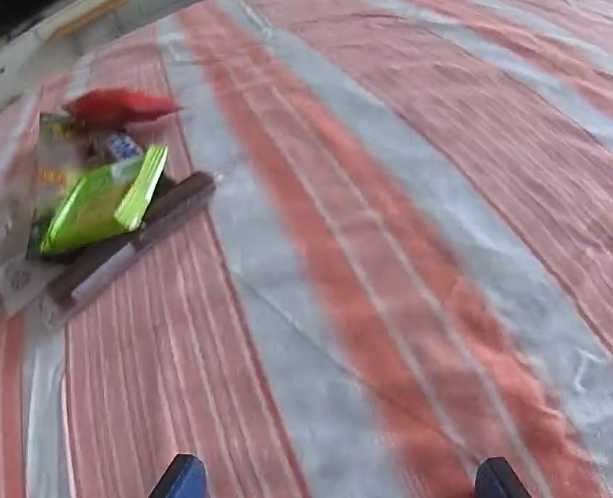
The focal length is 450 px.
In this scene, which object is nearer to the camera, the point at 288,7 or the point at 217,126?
the point at 217,126

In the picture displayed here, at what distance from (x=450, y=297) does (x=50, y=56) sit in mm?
2893

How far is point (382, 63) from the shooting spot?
0.915 ft

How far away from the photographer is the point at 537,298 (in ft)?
0.465

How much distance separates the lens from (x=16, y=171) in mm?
328

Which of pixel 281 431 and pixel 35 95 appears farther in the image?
pixel 35 95

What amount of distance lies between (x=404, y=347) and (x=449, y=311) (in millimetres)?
21

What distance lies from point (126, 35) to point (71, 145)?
319 mm

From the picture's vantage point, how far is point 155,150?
0.210 m

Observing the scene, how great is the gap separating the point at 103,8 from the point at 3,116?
2158 millimetres

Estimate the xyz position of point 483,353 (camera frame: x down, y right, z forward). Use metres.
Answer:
(0.032, 0.057, 0.133)

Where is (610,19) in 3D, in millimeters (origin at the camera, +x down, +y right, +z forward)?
(-236, 271, 308)

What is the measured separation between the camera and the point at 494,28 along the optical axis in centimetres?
29.9

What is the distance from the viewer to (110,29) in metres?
2.282

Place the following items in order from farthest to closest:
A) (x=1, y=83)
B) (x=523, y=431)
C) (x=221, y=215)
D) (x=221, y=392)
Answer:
(x=1, y=83) → (x=221, y=215) → (x=221, y=392) → (x=523, y=431)

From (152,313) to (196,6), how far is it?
500mm

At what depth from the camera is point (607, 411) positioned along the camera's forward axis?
109mm

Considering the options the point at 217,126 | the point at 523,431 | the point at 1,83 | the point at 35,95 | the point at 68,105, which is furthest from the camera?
the point at 1,83

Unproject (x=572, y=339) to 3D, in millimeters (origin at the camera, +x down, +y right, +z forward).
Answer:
(27, 89, 128)

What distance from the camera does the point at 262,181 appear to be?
8.52 inches

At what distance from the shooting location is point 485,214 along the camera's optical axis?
0.565ft

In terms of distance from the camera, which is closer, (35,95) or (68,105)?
(68,105)

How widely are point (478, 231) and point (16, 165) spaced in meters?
0.374
